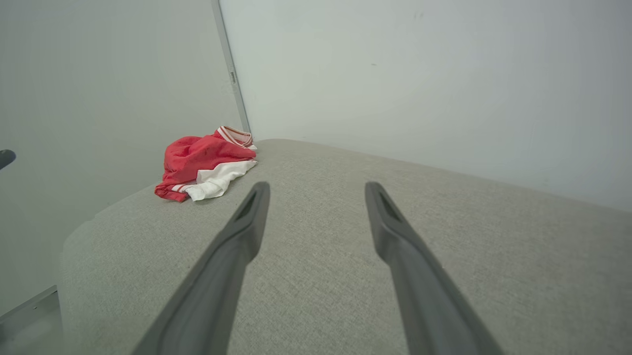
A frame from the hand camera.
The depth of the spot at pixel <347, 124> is 68.4 cm.
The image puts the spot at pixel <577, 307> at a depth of 17.4 cm.
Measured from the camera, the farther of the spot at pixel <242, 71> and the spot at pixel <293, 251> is the spot at pixel <242, 71>.
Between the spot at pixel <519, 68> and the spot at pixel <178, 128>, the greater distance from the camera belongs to the spot at pixel <178, 128>.
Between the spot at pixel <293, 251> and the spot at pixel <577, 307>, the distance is 24.9 cm.
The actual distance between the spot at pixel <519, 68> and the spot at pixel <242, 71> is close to 83.7 cm.
